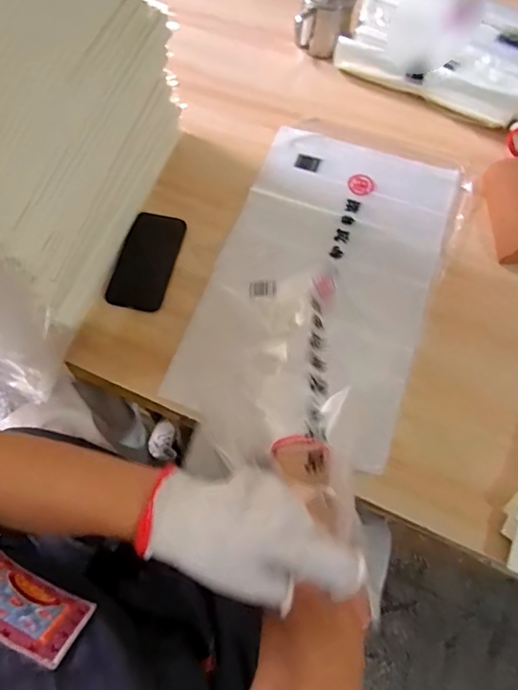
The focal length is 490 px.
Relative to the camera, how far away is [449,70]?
75.5 cm

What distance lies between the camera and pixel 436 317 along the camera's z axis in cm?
64.9

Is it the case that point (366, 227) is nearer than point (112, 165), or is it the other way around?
point (112, 165)

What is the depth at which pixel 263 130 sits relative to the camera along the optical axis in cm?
78.0

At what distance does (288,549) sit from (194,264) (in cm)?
46.4

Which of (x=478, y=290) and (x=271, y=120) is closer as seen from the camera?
(x=478, y=290)

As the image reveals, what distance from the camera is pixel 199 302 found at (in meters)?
0.653

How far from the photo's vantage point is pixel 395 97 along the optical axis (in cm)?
80.3

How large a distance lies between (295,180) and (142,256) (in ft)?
0.848

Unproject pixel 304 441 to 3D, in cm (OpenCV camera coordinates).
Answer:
(4.0, 8.6, 44.2)

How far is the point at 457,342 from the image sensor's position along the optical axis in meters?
0.638

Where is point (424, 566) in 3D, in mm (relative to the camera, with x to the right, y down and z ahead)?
(412, 555, 1259)

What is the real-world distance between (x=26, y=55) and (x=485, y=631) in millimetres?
1486

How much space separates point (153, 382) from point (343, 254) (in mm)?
313

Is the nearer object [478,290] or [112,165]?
[112,165]

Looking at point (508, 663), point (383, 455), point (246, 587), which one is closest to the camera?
point (246, 587)

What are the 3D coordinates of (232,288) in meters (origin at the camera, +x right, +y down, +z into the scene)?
(-0.037, -0.075, 0.650)

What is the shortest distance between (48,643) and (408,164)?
0.743m

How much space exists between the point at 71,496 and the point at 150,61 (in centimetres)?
53.7

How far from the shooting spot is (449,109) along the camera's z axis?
772 millimetres

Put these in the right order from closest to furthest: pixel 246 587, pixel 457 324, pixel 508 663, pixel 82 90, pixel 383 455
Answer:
pixel 246 587
pixel 82 90
pixel 383 455
pixel 457 324
pixel 508 663

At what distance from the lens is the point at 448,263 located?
0.686m

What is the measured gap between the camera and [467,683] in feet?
4.006
